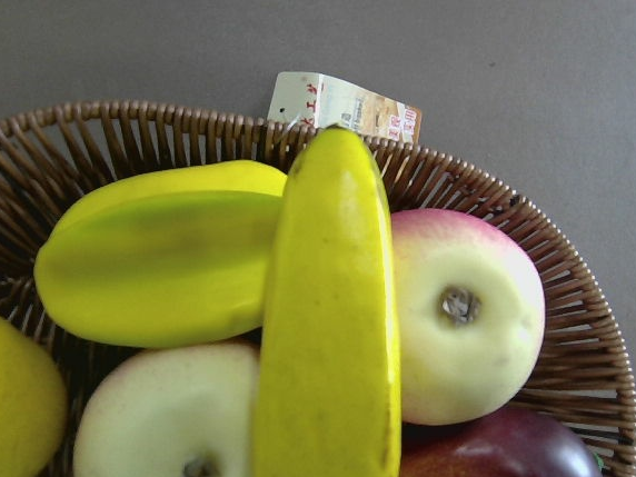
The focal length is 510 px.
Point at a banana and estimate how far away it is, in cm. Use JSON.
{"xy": [327, 411], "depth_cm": 12.6}
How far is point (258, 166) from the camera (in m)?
0.195
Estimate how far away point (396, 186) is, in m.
0.214
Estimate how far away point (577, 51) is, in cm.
26.9
